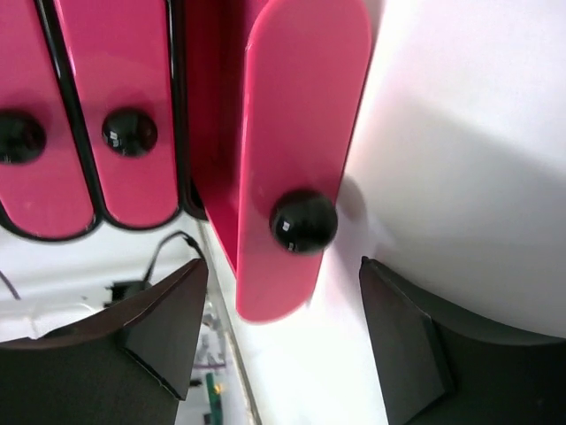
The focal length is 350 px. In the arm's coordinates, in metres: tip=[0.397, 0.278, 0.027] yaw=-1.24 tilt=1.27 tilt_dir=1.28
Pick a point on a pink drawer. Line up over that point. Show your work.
Pink drawer: at (117, 42)
Where the gripper would land: (357, 255)
Offset right in the image ≈ -0.089 m
Offset up in the image ≈ 0.101 m
Image right, in the arm's axes = (cos(yaw), sin(yaw)) = (cos(-1.24), sin(-1.24)) = (0.325, -0.946)
Image up, in the arm's axes = (-sin(yaw), cos(yaw)) = (0.946, 0.325)
Move = offset right · image right + offset up · image up = -0.089 · (0.325, -0.946) + 0.101 · (0.946, 0.325) = (0.067, 0.117) m
New position = tip + move = (0.397, 0.278) + (0.067, 0.117) = (0.464, 0.395) m
Distance to move = √(0.067² + 0.117²) = 0.135 m
Already lined up (within 0.02 m)? 0.135 ≥ 0.02, so no
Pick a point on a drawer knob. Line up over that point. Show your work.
Drawer knob: at (22, 135)
Where the gripper would land: (357, 255)
Offset right in the image ≈ -0.093 m
Offset up in the image ≈ 0.054 m
Image right, in the arm's axes = (cos(yaw), sin(yaw)) = (cos(-1.24), sin(-1.24)) = (0.325, -0.946)
Image up, in the arm's axes = (-sin(yaw), cos(yaw)) = (0.946, 0.325)
Move = offset right · image right + offset up · image up = -0.093 · (0.325, -0.946) + 0.054 · (0.946, 0.325) = (0.021, 0.106) m
New position = tip + move = (0.397, 0.278) + (0.021, 0.106) = (0.418, 0.384) m
Distance to move = √(0.021² + 0.106²) = 0.108 m
Already lined up (within 0.02 m)? 0.108 ≥ 0.02, so no
